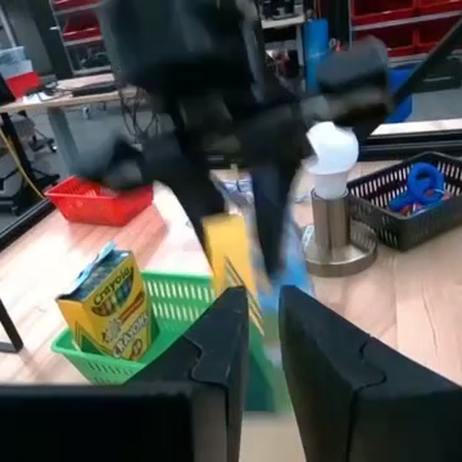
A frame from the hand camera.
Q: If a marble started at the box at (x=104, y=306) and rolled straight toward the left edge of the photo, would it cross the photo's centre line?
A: no
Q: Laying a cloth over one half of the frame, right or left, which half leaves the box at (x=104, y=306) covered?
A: left
